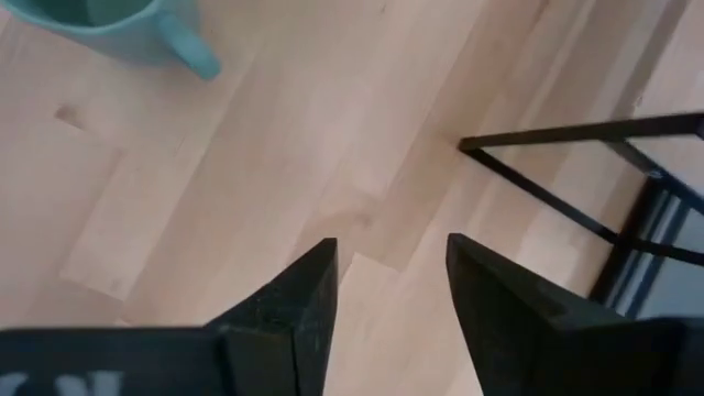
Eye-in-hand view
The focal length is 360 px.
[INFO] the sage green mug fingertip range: 0.162 metres
